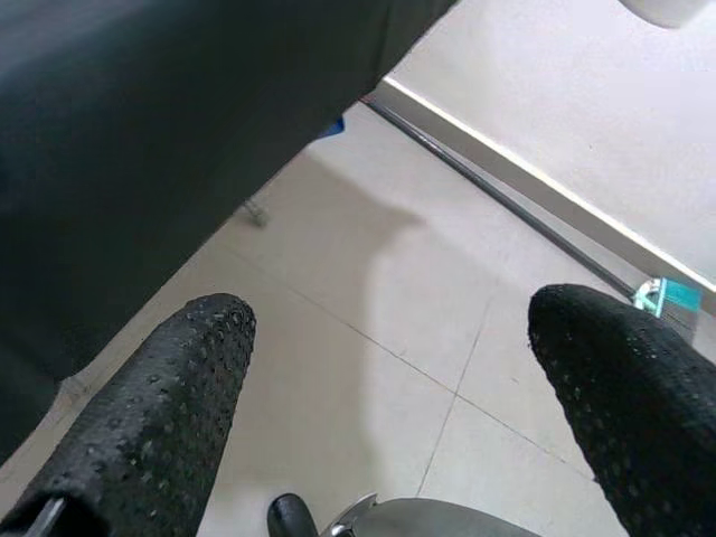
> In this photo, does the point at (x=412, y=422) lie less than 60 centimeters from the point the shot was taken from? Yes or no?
no
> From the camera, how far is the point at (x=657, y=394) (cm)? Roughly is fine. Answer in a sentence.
From the lens, the point at (x=657, y=394) is about 6 centimeters away.
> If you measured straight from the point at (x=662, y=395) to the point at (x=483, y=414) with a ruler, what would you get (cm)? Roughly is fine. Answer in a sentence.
Going straight from the point at (x=662, y=395) to the point at (x=483, y=414) covers 88 centimeters.
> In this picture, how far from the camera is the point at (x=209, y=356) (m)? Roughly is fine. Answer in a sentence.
The estimated depth of the point at (x=209, y=356) from the camera is 0.08 meters.
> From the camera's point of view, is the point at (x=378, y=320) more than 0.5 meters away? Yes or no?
yes
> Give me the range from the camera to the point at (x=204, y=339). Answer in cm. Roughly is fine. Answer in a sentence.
Measured from the camera, the point at (x=204, y=339) is 8 centimeters away.
